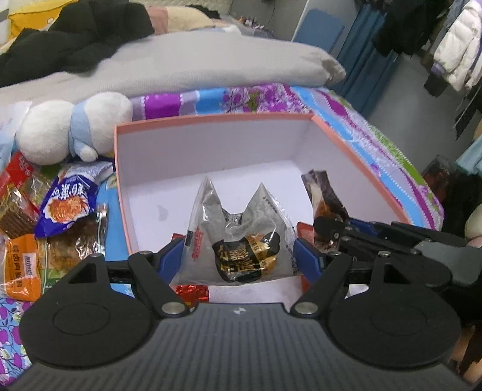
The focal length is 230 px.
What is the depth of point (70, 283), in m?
0.06
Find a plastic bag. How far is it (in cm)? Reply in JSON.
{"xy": [248, 246], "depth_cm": 13.2}
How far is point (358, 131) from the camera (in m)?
0.68
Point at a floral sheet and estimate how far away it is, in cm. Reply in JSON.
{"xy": [367, 141], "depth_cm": 64.5}
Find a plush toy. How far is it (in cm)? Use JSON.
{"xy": [56, 128], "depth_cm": 24.8}
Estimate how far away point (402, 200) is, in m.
0.47
